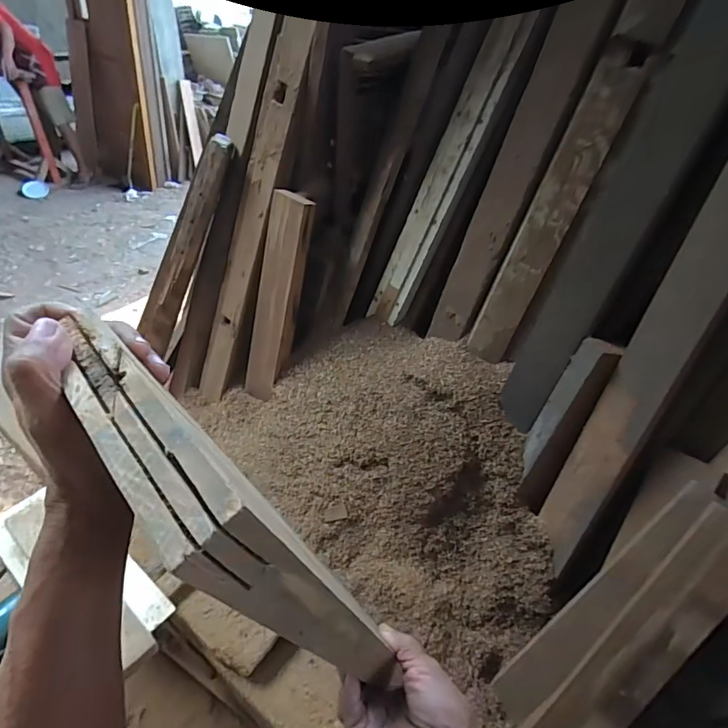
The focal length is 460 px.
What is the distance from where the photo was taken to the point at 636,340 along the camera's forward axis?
0.957 meters

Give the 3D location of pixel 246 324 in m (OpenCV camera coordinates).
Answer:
(-0.372, -0.126, 1.444)

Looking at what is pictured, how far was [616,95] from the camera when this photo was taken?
0.926 metres

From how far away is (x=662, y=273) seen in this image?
88.8cm

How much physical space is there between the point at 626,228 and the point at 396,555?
0.908 m

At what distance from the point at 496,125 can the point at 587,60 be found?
0.208 meters

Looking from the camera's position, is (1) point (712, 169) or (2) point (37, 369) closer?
(2) point (37, 369)

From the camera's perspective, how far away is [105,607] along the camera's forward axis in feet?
0.946

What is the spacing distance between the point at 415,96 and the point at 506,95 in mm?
226

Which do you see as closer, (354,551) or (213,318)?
(354,551)

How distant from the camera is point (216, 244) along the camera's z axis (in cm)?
148.2

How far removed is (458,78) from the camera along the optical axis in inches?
42.50

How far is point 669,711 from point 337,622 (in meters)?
1.253

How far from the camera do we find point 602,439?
3.351ft

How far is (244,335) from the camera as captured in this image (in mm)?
1463

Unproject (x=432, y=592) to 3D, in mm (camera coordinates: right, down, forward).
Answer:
(168, 557, 1116)

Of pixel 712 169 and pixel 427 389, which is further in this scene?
pixel 427 389

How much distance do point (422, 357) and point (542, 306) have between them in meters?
0.331

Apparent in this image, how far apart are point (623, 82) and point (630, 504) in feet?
2.884

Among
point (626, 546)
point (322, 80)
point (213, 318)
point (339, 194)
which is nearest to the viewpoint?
point (626, 546)

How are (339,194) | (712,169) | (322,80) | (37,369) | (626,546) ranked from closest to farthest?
(37,369) < (712,169) < (626,546) < (322,80) < (339,194)

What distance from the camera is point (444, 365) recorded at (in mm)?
1210

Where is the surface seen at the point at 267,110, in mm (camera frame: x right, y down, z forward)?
(-256, -671, 1210)
